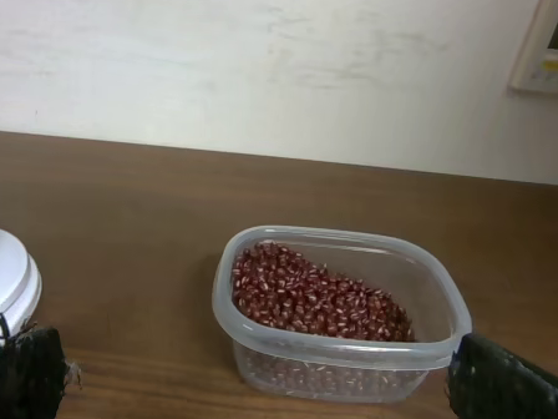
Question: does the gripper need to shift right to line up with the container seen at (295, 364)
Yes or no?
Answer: yes

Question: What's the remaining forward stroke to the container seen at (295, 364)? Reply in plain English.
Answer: Moving straight along its axis, the tool tip reaches the level of the container seen at (295, 364) after 11.0 centimeters.

